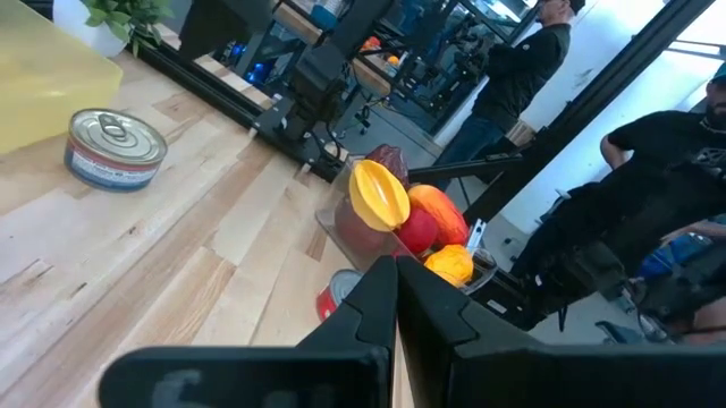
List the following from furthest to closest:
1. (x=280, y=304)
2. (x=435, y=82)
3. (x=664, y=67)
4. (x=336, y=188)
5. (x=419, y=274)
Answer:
1. (x=664, y=67)
2. (x=435, y=82)
3. (x=336, y=188)
4. (x=280, y=304)
5. (x=419, y=274)

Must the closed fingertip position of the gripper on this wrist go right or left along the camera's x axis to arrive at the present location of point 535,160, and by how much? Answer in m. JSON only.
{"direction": "right", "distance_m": 0.287}

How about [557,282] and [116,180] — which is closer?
[116,180]

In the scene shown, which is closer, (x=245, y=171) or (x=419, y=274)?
(x=419, y=274)

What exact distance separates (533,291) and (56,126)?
819 mm

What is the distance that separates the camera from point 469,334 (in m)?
0.06

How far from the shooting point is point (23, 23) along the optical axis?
397 millimetres

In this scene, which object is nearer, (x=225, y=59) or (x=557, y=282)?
(x=557, y=282)

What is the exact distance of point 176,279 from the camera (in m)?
0.34

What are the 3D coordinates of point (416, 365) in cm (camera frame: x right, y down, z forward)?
(1.1, 3.5, 8.1)

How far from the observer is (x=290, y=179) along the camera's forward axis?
1.971 feet

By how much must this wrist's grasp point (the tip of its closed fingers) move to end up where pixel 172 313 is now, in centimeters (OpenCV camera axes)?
(-17.6, 7.2, 20.6)

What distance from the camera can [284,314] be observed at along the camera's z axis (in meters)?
0.39

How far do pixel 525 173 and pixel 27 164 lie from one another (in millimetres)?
673

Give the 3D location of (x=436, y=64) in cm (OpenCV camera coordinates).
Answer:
(52.9, -107.2, 273.3)

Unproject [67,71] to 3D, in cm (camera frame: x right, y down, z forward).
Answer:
(-34.5, -15.8, 42.1)

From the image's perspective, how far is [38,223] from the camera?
301 millimetres

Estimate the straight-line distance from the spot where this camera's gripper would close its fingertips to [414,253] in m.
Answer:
0.41

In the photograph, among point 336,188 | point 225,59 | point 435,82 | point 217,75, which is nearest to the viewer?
point 336,188

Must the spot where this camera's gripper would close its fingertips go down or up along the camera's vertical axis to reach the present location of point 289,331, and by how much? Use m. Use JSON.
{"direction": "down", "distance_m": 0.108}

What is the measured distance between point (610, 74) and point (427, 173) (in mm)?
332

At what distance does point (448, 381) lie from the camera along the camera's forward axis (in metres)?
0.06

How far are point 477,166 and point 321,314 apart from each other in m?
0.38

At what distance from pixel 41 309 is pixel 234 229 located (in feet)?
0.65

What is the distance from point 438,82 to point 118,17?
8.559 ft

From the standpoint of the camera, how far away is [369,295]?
0.255 ft

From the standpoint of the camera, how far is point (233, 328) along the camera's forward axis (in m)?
0.34
